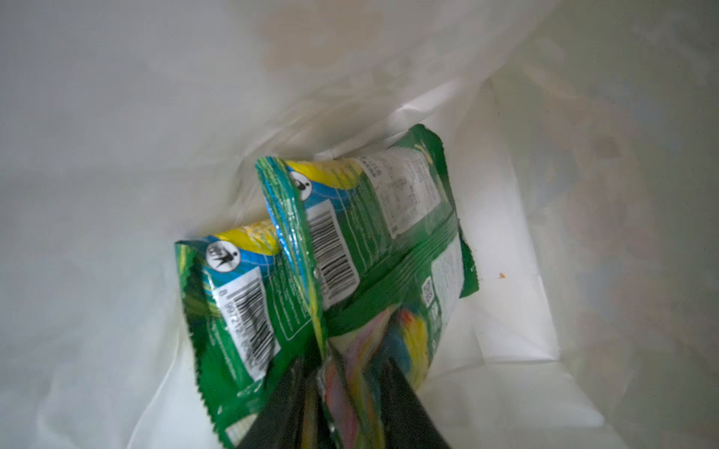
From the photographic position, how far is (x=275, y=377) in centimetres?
8.5

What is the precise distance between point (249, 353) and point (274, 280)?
0.023m

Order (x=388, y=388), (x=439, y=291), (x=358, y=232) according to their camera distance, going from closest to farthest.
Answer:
(x=388, y=388), (x=358, y=232), (x=439, y=291)

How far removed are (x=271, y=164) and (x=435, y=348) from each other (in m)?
0.112

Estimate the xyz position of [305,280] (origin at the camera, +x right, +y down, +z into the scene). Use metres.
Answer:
(-0.014, 0.018, 0.085)

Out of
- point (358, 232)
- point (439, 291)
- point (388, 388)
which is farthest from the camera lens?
point (439, 291)

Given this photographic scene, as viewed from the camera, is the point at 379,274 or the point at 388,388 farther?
the point at 379,274

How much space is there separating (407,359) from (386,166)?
3.18 inches

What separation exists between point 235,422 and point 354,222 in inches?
2.91

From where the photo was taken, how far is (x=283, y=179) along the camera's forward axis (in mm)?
84

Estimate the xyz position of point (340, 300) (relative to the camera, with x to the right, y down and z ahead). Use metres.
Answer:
(-0.002, 0.025, 0.090)

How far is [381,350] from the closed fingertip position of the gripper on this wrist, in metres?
0.014

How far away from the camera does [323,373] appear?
0.080 metres

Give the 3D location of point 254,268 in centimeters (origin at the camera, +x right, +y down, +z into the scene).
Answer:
(-3.2, 1.4, 8.7)

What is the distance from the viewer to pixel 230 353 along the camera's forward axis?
82 millimetres

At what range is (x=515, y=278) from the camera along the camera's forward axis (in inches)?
8.77

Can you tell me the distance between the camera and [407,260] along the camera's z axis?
0.117m

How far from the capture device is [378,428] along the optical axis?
0.280ft

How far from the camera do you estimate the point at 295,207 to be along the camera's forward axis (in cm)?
8.3

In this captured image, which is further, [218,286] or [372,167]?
[372,167]

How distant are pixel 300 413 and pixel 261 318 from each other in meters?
0.029

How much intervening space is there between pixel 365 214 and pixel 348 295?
0.100ft

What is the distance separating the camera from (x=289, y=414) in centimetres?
6.6

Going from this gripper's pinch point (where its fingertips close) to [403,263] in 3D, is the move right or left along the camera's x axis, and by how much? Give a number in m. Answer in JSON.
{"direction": "right", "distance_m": 0.025}

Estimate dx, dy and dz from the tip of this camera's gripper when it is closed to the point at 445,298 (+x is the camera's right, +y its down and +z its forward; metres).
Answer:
(0.054, -0.013, 0.043)

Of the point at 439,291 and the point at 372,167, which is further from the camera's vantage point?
the point at 439,291
